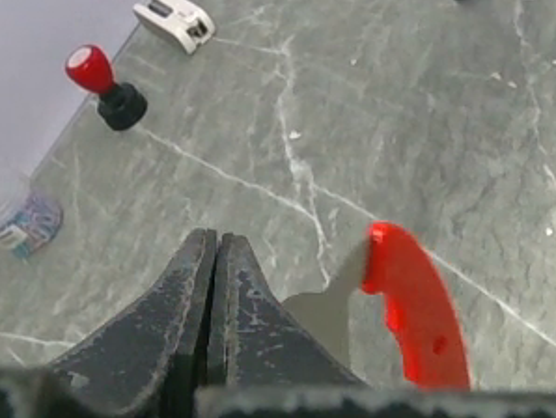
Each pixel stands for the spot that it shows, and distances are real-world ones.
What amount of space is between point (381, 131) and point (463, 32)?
10.0cm

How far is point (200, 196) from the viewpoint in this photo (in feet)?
1.806

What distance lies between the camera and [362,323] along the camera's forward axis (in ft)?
1.400

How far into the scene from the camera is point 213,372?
0.275ft

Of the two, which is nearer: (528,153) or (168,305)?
(168,305)

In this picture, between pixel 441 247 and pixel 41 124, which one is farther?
pixel 41 124

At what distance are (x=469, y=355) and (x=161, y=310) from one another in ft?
1.033

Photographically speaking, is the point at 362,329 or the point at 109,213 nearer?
the point at 362,329

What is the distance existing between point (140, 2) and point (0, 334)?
1.248 ft

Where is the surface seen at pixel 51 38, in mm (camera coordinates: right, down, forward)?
(-218, -164, 686)

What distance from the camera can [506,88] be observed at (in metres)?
0.480

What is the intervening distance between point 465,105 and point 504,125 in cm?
3.4

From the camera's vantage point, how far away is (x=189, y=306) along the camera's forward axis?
103 millimetres

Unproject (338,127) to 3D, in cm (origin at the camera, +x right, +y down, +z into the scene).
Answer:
(4.3, -5.9, 52.9)

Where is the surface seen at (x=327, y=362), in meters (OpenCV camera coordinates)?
(0.006, 0.018, 0.086)

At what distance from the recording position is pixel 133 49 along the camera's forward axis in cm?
72.0

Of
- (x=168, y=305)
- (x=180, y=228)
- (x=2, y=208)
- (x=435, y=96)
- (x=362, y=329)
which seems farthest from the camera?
(x=2, y=208)

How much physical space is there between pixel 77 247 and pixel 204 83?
0.582ft

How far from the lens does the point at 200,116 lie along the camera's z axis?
0.608 m

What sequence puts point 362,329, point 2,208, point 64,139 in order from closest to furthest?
point 362,329 < point 2,208 < point 64,139

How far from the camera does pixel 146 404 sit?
6.2 centimetres

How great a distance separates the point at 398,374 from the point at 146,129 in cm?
33.2

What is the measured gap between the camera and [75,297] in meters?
0.547
